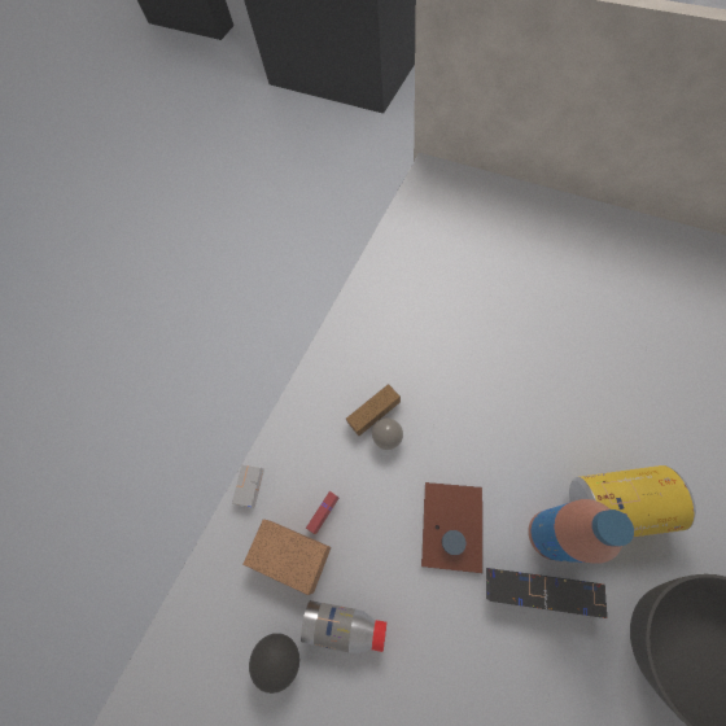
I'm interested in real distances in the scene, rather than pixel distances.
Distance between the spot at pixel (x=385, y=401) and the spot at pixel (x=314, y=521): 7.2 in
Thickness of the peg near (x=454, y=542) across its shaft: 1.1 in
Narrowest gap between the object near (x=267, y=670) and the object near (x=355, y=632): 0.3 in
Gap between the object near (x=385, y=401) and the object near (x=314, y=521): 3.3 in
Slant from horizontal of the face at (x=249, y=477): 1°
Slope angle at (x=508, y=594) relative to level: 0°
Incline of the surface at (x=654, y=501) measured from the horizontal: 5°
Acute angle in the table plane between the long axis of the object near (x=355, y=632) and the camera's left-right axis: 9°
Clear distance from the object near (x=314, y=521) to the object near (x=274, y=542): 0.3 in
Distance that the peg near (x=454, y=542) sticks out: 0.6 in
